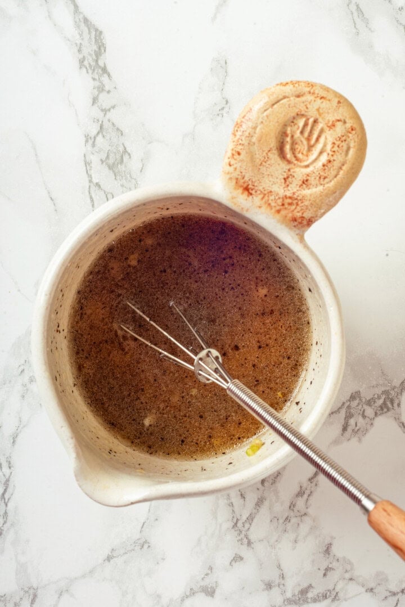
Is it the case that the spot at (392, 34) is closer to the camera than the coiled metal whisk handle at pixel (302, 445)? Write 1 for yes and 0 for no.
0
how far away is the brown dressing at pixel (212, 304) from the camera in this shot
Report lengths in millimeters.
Estimated at 403 mm.
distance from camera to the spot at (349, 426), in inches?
Estimated at 16.5 in.
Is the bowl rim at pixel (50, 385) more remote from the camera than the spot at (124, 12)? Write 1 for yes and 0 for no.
0
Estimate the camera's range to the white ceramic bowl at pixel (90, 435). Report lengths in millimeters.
Approximately 378 mm.
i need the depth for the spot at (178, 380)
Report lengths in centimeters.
Depth: 40.3 cm.
